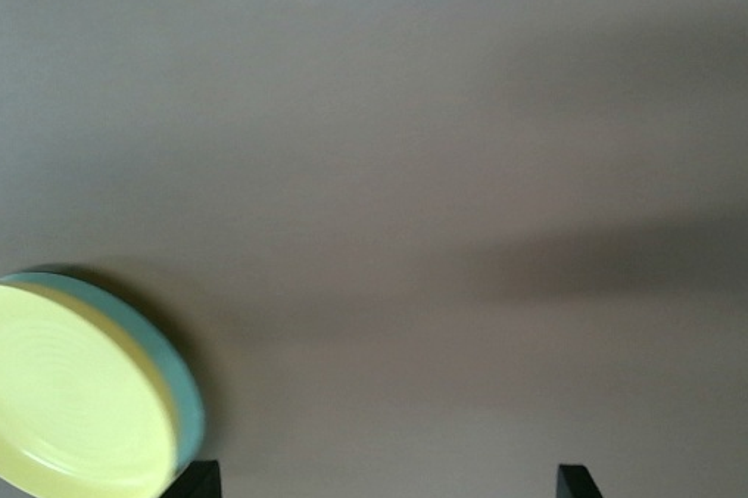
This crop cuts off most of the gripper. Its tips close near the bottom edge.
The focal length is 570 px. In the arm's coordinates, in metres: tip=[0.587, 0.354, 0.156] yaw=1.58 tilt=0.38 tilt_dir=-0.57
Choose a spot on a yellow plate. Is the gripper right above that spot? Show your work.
Yellow plate: pixel (65, 416)
Where the gripper would land: (473, 259)
Error right in the picture ≈ -0.276 m
Error up in the picture ≈ -0.128 m
Picture right, in the arm's axes = (cos(yaw), sin(yaw)) = (cos(1.58), sin(1.58)) = (-0.009, 1.000)
Picture up, in the arm's axes = (-sin(yaw), cos(yaw)) = (-1.000, -0.009)
Move = error right * picture right + error up * picture up = -0.276 * (-0.009, 1.000) + (-0.128) * (-1.000, -0.009) = (0.130, -0.275) m
New position = tip + move = (0.587, 0.354) + (0.130, -0.275) = (0.717, 0.079) m
Distance to move = sqrt(0.130^2 + (-0.275)^2) = 0.304 m
Lined up (within 0.02 m)? 0.304 >= 0.02, so no
